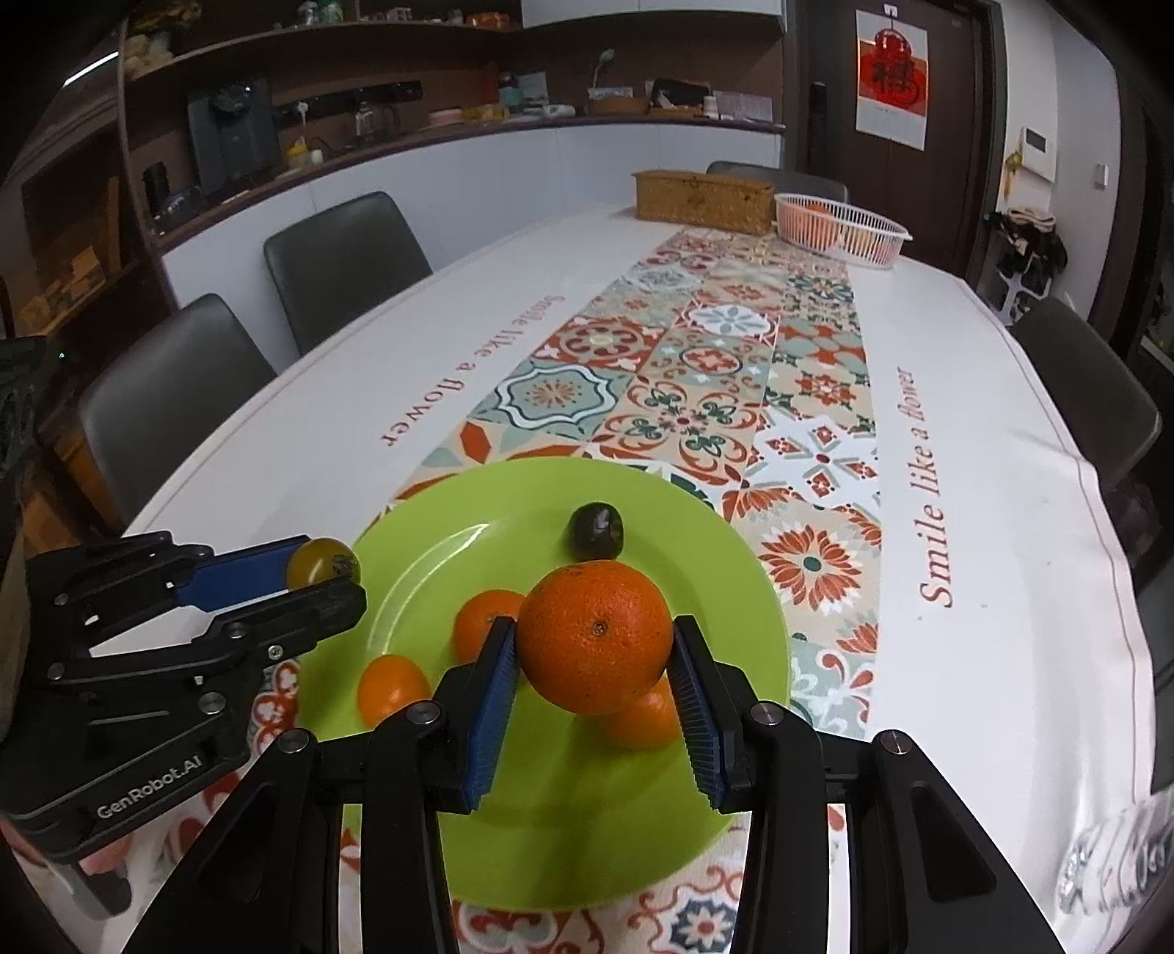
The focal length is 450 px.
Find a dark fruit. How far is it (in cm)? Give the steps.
Location: (596, 525)
Endpoints: (569, 533), (623, 529)
Span in pixels = sqrt((623 - 569)^2 + (533 - 529)^2) = 54 px
Actual span ≈ 2.5 cm
Depth = focal length * actual span / span in pixels = 450 * 2.5 / 54 = 20.8 cm
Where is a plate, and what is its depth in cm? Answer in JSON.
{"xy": [580, 823], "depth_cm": 13.5}
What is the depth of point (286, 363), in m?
0.799
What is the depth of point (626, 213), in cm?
79.4
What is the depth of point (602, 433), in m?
0.296
